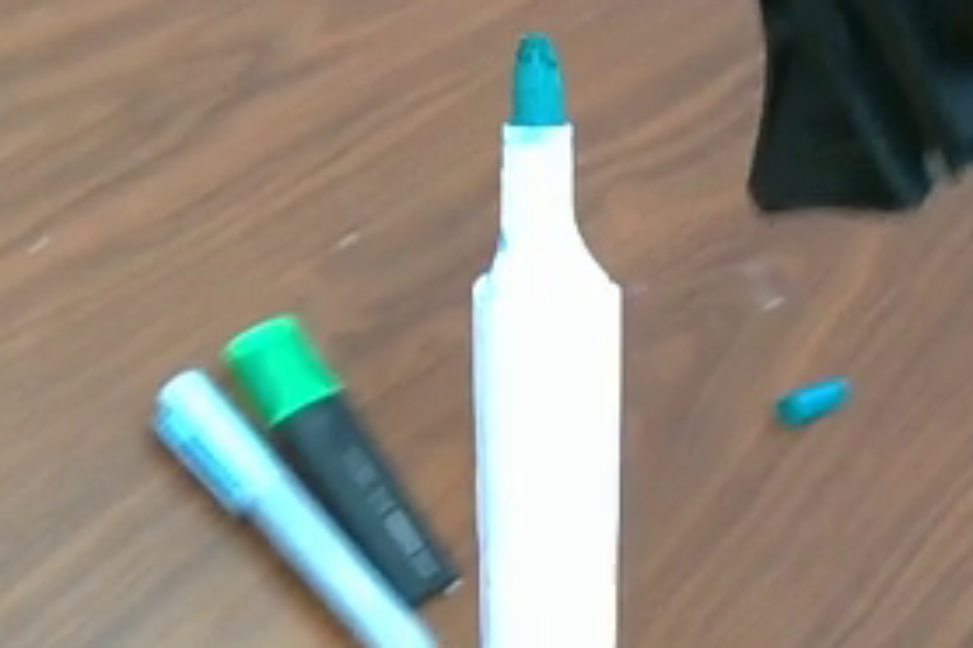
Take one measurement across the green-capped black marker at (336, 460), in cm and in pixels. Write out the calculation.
Actual size ≈ 10.5 cm
Endpoints: (253, 326), (422, 600)
Size in pixels = √((422 − 253)² + (600 − 326)²) = 322 px
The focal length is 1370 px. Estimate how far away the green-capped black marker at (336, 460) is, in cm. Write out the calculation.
Depth = focal length × actual size ÷ size in pixels = 1370 × 10.5 ÷ 322 = 44.7 cm
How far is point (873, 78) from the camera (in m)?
0.374
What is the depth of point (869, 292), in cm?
61.2
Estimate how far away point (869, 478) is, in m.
0.555
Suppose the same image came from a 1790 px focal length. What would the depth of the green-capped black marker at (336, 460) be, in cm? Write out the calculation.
Depth = focal length × actual size ÷ size in pixels = 1790 × 10.5 ÷ 322 = 58.4 cm
